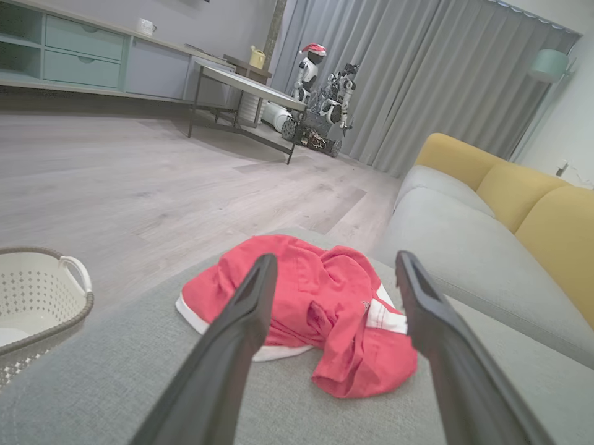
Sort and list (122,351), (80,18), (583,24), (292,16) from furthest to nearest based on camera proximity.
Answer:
(292,16)
(583,24)
(80,18)
(122,351)

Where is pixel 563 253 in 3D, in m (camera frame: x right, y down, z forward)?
(0.982, 0.113, 0.983)

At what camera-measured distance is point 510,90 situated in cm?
302.3

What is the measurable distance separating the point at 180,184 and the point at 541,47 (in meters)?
3.73

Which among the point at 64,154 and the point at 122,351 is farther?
the point at 64,154

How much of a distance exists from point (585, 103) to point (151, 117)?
3151 millimetres

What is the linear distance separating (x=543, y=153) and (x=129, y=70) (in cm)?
308.8

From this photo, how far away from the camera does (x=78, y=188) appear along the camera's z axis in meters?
1.15

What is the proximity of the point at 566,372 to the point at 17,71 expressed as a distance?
225.2cm

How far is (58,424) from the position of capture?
0.20 metres

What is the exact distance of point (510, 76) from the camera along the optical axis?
3.00 m

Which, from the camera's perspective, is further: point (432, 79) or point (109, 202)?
point (432, 79)

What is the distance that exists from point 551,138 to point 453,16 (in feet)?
5.82

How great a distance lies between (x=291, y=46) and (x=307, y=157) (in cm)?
182.6

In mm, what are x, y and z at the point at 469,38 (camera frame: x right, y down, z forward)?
(1844, -1991, 3070)

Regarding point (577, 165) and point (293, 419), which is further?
point (577, 165)

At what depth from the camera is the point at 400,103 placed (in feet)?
11.42

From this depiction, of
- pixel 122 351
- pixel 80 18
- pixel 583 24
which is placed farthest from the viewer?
pixel 583 24

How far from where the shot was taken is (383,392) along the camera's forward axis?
0.854 ft

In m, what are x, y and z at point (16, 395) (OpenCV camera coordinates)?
(-0.190, 0.117, 0.210)

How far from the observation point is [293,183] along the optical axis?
2.03 m

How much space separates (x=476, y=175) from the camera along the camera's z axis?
2.55m

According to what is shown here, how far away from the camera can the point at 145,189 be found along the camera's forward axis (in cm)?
129.0
